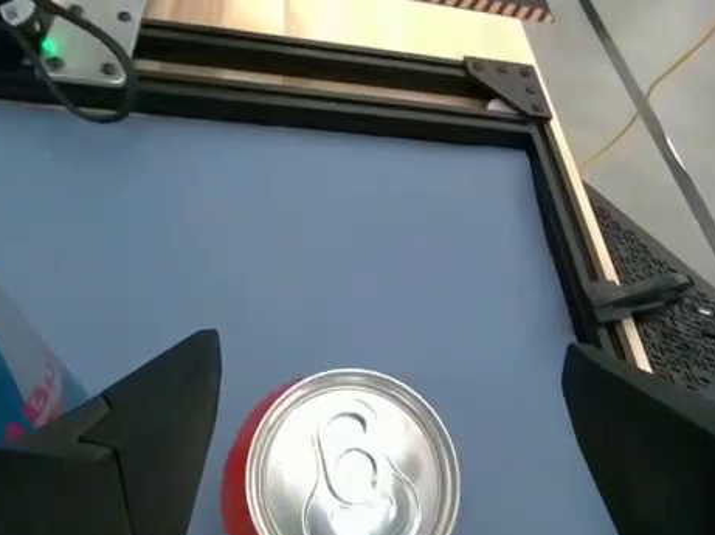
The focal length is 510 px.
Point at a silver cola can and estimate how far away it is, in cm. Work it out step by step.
Position in the image: (354, 464)
Endpoints: (247, 463), (456, 463)
Span in the image = 456 - 247 = 209 px
True span ≈ 5.2 cm
Distance = focal length × true span / span in the image = 510 × 5.2 / 209 = 12.7 cm
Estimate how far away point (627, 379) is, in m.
0.085
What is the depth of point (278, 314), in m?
0.270
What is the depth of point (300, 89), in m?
0.330
